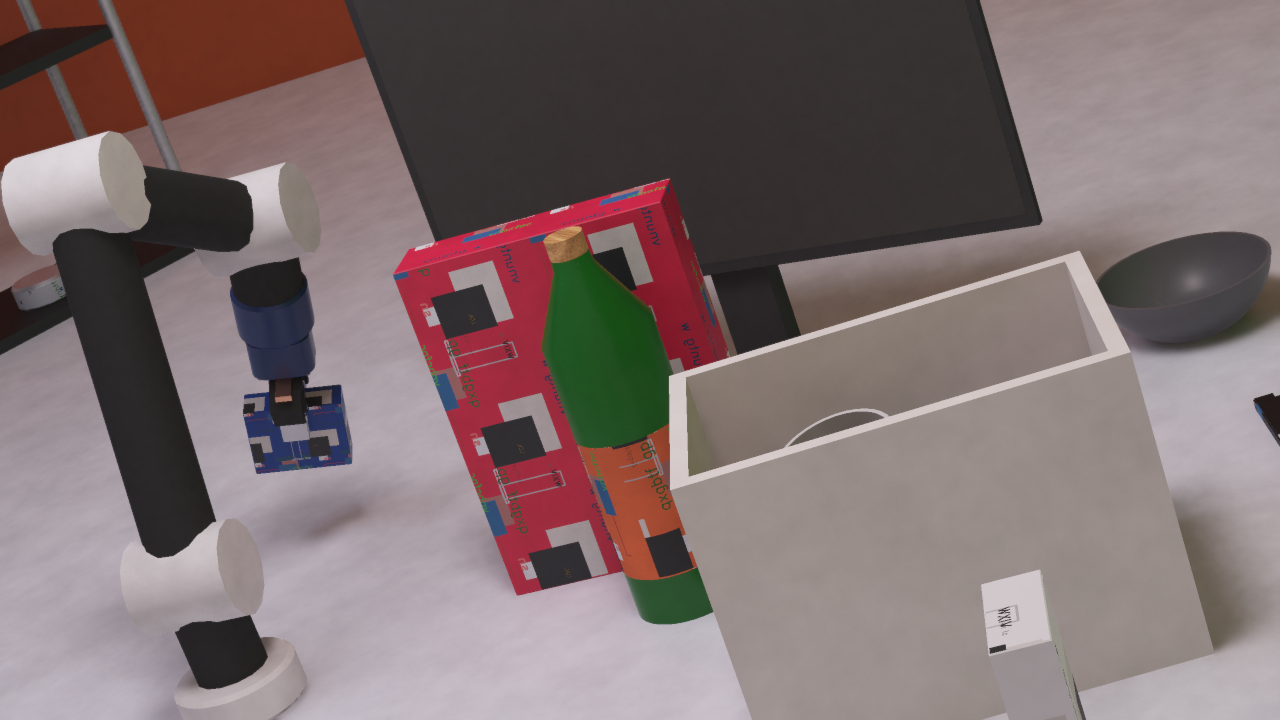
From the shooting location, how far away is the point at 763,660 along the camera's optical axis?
1611mm

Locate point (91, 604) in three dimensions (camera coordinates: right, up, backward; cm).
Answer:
(-51.7, -23.1, -233.6)

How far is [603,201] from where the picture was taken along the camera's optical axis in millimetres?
1936

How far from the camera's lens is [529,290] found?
1931 mm

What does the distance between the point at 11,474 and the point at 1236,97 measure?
1405 mm

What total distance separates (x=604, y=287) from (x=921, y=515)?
0.361 metres

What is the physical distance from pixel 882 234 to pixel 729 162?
148 millimetres

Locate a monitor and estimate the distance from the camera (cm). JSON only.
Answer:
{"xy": [711, 116], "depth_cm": 213.6}

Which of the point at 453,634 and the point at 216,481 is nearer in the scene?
the point at 453,634

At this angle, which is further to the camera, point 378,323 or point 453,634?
point 378,323

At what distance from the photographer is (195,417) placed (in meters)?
2.756

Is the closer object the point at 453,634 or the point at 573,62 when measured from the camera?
the point at 453,634

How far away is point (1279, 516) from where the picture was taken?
174.6 cm

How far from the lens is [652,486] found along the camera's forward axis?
1857mm

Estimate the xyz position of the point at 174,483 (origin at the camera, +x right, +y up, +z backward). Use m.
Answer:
(-0.365, -0.097, -1.940)

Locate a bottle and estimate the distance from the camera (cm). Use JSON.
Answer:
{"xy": [621, 424], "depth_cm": 183.9}

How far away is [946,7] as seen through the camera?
6.564ft

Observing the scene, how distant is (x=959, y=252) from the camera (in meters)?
2.447

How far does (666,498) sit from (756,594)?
0.277 meters
